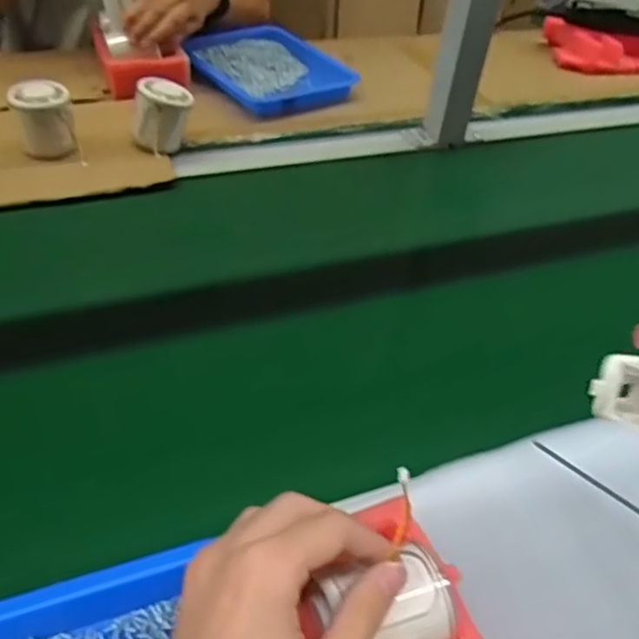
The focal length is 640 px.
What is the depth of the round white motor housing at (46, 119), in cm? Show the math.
Edges: (41, 79), (41, 158)
Actual span ≈ 8.1 cm
Apparent span = 158 - 79 = 79 px
Distance from the camera = focal length × actual span / apparent span = 640 × 8.1 / 79 = 65.6 cm
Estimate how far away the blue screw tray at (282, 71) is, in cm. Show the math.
Edges: (183, 45), (359, 81)
Actual span ≈ 24.4 cm
Apparent span = √((359 - 183)² + (81 - 45)²) = 180 px
Distance from the camera = focal length × actual span / apparent span = 640 × 24.4 / 180 = 86.8 cm
